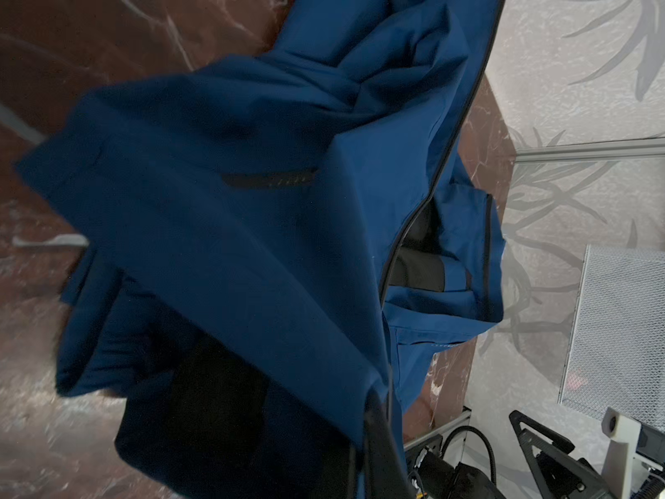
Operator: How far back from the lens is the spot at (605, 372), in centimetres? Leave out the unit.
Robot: 58.9
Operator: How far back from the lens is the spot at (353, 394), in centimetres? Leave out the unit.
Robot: 8.3
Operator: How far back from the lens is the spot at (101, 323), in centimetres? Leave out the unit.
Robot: 18.4
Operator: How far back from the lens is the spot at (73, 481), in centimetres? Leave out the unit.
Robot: 19.6
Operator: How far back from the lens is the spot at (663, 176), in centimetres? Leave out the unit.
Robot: 60.5
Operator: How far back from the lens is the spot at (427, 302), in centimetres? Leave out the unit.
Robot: 33.4
